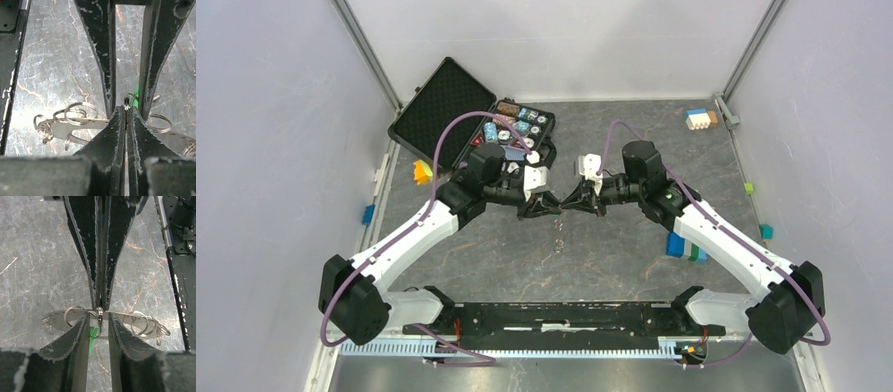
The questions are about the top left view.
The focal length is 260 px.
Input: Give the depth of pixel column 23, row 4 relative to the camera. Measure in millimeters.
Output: 466 mm
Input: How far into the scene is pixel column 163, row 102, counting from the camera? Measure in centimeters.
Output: 39.7 cm
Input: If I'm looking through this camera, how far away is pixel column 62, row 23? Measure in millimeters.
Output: 452 mm
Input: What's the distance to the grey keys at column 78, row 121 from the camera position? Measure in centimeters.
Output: 38.7 cm
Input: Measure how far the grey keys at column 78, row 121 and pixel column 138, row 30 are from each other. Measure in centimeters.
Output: 19.3 cm
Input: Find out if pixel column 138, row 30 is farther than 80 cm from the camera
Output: No
